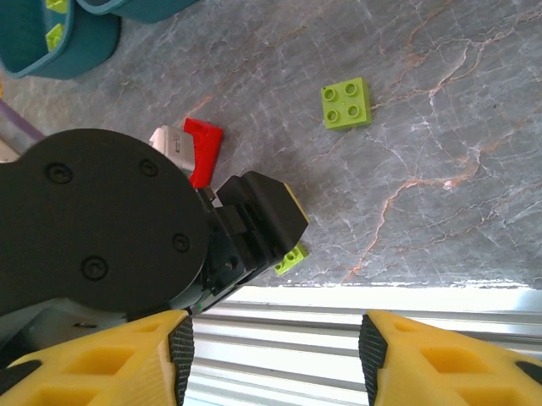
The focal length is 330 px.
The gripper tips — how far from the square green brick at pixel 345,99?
192 millimeters

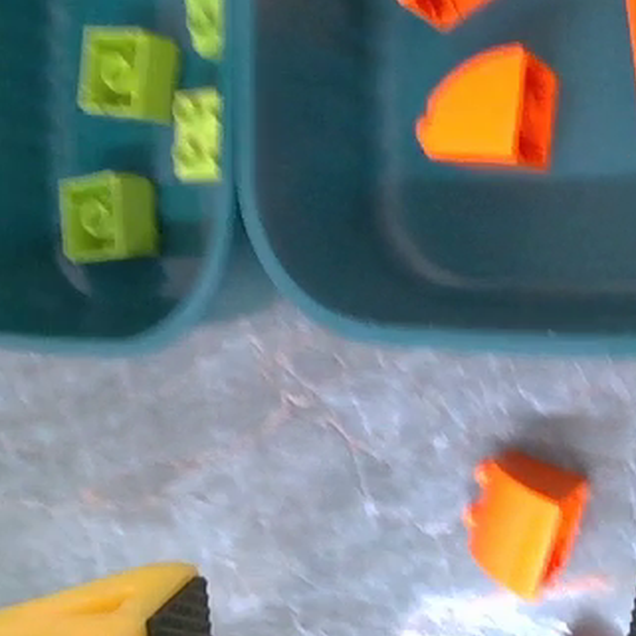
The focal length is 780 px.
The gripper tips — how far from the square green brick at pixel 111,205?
263 millimeters

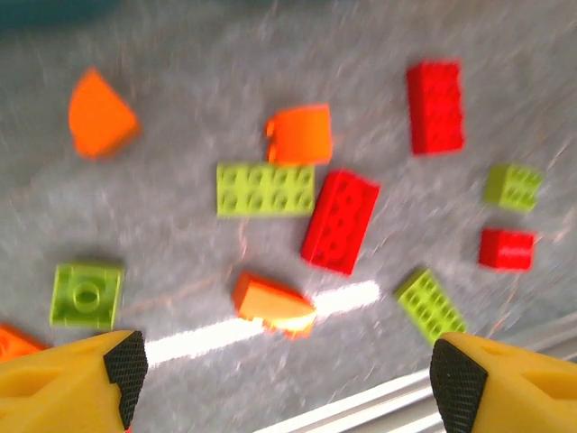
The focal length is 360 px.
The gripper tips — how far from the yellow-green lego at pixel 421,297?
202 millimeters

